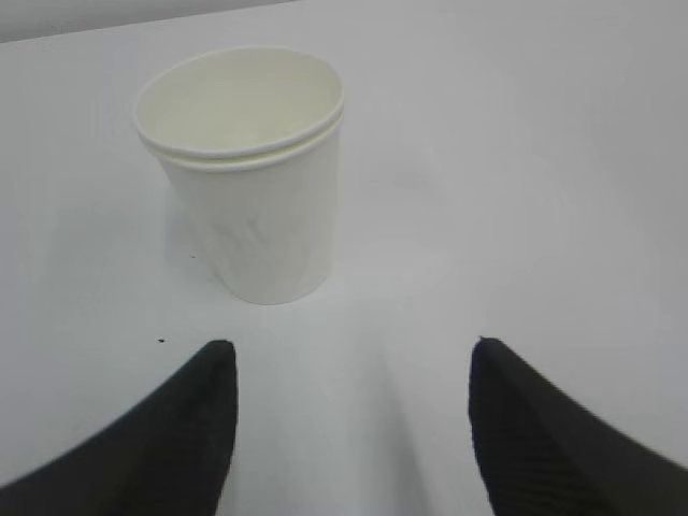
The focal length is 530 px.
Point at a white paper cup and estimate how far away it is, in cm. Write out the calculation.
Pixel: (240, 123)
Edges: (227, 286), (242, 48)
Apparent size = sqrt((242 - 227)^2 + (286 - 48)^2) = 238 px
True size: about 9.8 cm
Distance = focal length * true size / apparent size = 530 * 9.8 / 238 = 21.8 cm
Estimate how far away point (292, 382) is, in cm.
20.4
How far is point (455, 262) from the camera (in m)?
0.243
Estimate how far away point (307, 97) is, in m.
0.209
